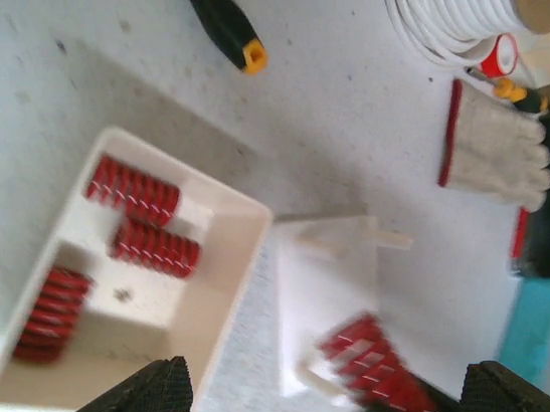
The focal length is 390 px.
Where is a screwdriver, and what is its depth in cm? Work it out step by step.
Pixel: (224, 20)
Edges: (214, 43), (249, 20)
Size in the image = sqrt((249 - 214)^2 + (43 - 20)^2) = 42 px
Physical size: about 2.9 cm
Distance from the camera = focal length * physical size / size in the image = 390 * 2.9 / 42 = 26.9 cm
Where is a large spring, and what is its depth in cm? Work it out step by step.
Pixel: (148, 198)
Edges: (125, 211), (143, 172)
Size in the image = sqrt((143 - 125)^2 + (211 - 172)^2) = 43 px
Physical size: about 2.7 cm
Distance from the camera = focal length * physical size / size in the image = 390 * 2.7 / 43 = 24.5 cm
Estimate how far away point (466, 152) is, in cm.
48.5
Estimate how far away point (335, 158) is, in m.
0.377
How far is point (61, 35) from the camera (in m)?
0.234
